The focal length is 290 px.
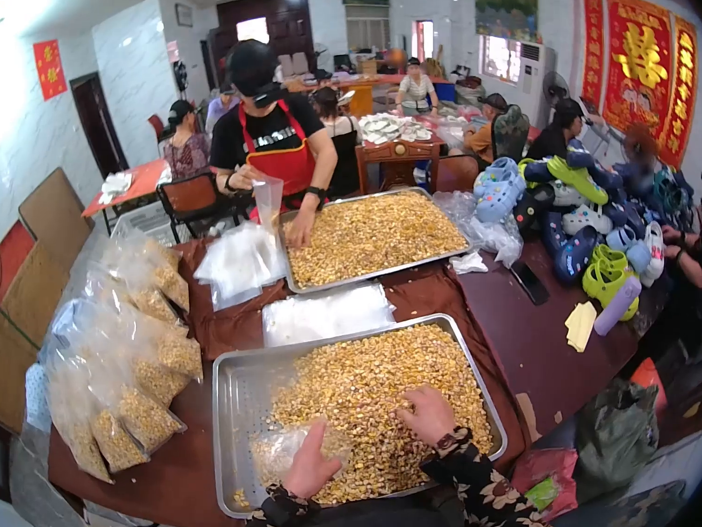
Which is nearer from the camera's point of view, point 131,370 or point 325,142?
point 131,370

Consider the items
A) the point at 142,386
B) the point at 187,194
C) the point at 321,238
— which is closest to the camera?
the point at 142,386

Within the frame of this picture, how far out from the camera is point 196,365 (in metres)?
0.611

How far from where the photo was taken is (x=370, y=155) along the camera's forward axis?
1.324 m

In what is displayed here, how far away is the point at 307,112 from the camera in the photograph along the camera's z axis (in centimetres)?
89.8

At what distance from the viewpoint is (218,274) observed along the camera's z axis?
0.834m

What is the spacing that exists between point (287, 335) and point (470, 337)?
0.461 meters

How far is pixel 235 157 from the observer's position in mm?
880

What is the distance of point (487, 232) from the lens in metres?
0.924

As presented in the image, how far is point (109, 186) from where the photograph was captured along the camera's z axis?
2055 millimetres

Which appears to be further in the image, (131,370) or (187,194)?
(187,194)

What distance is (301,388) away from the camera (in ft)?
1.940

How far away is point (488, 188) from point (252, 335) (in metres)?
0.999

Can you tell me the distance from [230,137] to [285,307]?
0.609 metres

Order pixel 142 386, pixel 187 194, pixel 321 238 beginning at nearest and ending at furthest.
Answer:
1. pixel 142 386
2. pixel 321 238
3. pixel 187 194

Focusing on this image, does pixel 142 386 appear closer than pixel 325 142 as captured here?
Yes

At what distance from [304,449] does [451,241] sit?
74.6 centimetres

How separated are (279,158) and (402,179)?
780 mm

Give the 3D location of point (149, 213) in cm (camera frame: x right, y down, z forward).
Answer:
(-179.8, -43.9, 208.1)

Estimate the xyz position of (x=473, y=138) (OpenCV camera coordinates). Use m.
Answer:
(1.103, -1.073, 2.192)

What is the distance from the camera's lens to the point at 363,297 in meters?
0.775

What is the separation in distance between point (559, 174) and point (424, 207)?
1.832 ft

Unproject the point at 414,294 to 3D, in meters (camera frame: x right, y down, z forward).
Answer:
(0.182, 0.088, 0.800)
